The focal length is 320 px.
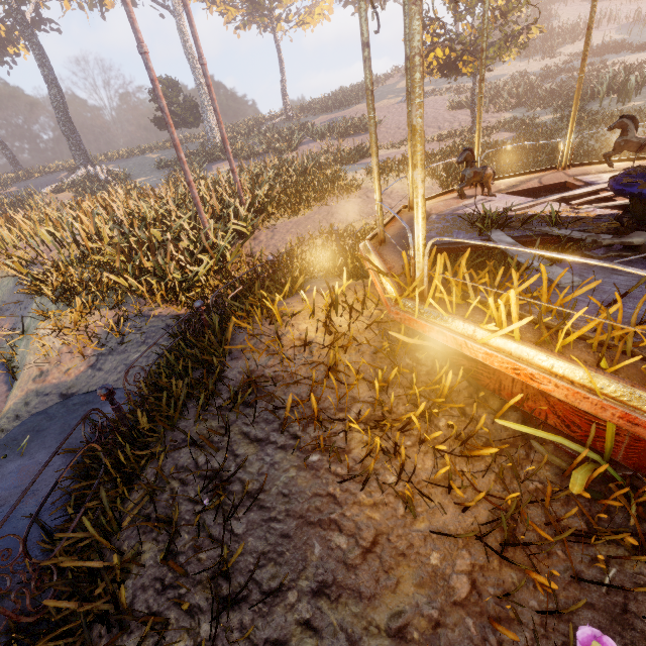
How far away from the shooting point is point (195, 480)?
113 inches

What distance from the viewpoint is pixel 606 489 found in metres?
2.34

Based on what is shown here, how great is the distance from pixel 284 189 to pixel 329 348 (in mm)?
9361

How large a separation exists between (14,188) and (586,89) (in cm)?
5032

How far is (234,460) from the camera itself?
3029 mm

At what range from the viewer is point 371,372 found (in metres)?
3.50

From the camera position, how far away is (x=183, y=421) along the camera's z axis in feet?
11.5

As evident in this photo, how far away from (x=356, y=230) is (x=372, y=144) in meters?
3.82

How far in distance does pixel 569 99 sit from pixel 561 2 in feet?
116

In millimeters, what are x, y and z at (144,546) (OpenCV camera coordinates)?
(-1377, 1728, 2496)

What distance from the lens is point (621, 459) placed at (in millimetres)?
2373

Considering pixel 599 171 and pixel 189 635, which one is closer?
pixel 189 635

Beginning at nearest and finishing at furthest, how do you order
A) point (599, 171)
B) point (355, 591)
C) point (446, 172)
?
1. point (355, 591)
2. point (599, 171)
3. point (446, 172)

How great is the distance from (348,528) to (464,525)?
0.86 m

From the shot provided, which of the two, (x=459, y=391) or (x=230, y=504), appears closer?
(x=230, y=504)

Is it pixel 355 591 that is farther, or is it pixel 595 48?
pixel 595 48

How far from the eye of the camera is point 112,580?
2.32 meters

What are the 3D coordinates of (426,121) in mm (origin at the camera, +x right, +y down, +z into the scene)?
(6997, -13618, 21844)

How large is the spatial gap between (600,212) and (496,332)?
159 inches

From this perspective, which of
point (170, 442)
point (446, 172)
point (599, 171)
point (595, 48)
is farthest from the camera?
point (595, 48)

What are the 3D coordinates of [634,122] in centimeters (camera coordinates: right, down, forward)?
(545, -351, 565)

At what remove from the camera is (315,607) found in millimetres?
2096

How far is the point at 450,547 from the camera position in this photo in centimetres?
229
